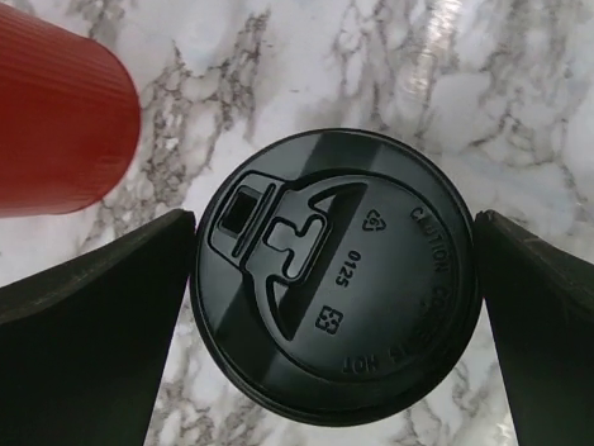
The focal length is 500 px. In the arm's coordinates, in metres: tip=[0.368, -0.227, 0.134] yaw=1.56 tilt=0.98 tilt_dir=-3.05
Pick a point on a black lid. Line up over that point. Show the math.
Black lid: pixel (334, 275)
Where the gripper would land: (333, 223)
Error right in the picture ≈ 0.003 m
Error up in the picture ≈ -0.014 m
Picture right, in the arm's axes = (cos(yaw), sin(yaw)) = (cos(1.56), sin(1.56)) = (0.011, 1.000)
Picture up, in the arm's axes = (-sin(yaw), cos(yaw)) = (-1.000, 0.011)
Move = error right * picture right + error up * picture up = 0.003 * (0.011, 1.000) + (-0.014) * (-1.000, 0.011) = (0.014, 0.003) m
Target = tip + move = (0.368, -0.227) + (0.014, 0.003) = (0.382, -0.224) m
Length of the move = sqrt(0.014^2 + 0.003^2) = 0.014 m
Lined up already (within 0.02 m)? 0.014 < 0.02, so yes
